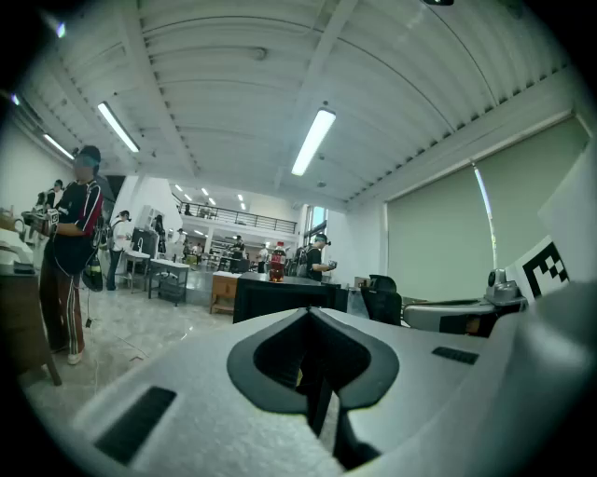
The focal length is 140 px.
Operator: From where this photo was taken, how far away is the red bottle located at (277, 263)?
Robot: 0.55 m
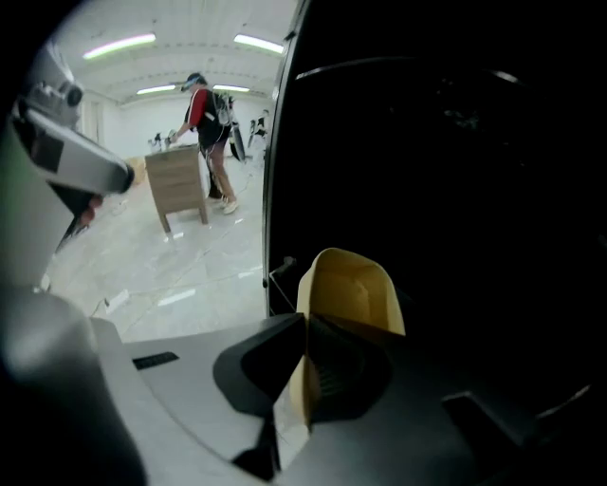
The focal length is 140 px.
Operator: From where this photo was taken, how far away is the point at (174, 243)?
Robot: 1.03 m
